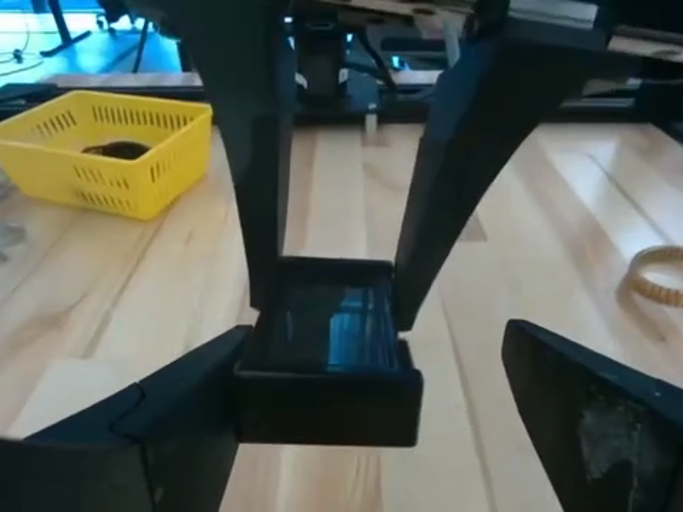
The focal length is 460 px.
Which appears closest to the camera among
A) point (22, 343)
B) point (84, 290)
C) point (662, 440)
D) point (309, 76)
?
point (662, 440)

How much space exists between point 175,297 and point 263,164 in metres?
0.208

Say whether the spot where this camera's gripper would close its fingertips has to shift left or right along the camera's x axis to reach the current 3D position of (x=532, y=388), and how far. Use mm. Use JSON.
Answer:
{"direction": "right", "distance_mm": 28}

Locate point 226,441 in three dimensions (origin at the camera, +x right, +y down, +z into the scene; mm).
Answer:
(-21, 35, 86)

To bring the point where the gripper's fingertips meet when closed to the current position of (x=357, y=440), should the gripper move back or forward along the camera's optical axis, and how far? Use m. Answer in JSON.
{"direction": "back", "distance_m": 0.022}

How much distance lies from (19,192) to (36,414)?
0.251 metres

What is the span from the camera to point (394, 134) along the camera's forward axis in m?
0.483

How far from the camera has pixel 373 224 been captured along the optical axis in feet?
1.152

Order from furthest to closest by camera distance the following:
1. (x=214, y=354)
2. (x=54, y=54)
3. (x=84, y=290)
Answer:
1. (x=54, y=54)
2. (x=84, y=290)
3. (x=214, y=354)

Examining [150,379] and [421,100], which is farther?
[421,100]

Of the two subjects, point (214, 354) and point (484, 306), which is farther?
point (484, 306)

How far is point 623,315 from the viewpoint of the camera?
27.3 cm

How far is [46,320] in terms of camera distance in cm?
27.5

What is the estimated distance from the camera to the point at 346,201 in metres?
0.378

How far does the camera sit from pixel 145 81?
2.075ft

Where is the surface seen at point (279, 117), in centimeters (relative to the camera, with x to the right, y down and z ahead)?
(-1.4, -3.1, 10.4)

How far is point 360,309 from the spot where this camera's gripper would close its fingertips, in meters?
0.010

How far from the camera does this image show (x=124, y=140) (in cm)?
44.0

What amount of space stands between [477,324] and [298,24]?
0.343 m

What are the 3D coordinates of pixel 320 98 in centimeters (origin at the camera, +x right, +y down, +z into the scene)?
(-2.2, -16.6, 48.9)

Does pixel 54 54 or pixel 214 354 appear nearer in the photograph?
pixel 214 354

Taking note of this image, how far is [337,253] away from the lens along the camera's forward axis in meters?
0.322

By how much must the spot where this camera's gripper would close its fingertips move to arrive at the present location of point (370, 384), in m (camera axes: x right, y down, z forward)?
(-0.005, 0.004, -0.025)

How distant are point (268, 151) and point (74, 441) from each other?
70 mm

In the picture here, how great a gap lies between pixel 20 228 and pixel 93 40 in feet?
14.774

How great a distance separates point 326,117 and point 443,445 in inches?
14.66

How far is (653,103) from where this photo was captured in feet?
1.599
